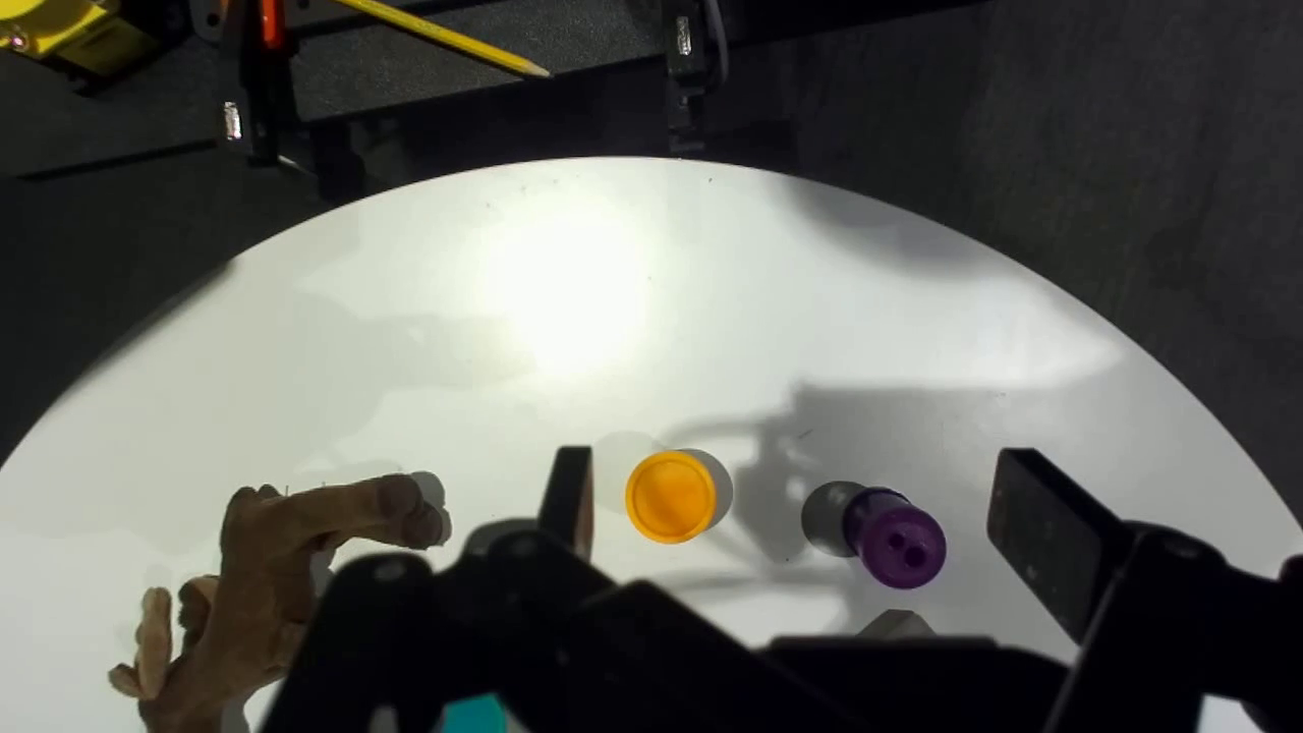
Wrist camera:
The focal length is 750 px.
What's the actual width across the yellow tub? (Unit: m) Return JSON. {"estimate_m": 0.049}
